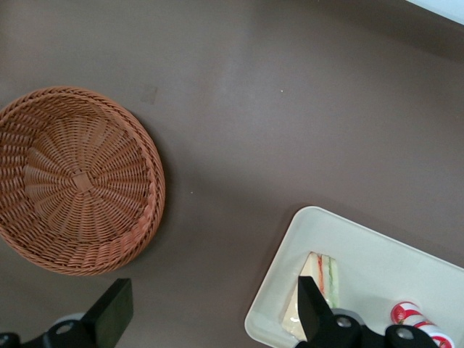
Input: is the wedge at pixel 325,272 left of the jaws
Return a boolean.
Output: false
Input: Up or down, going by the wrist camera, to point the end effector at the wedge at pixel 325,272?
Output: down
Input: What direction, left or right, puts the gripper in line with the basket at pixel 76,177?
Output: left
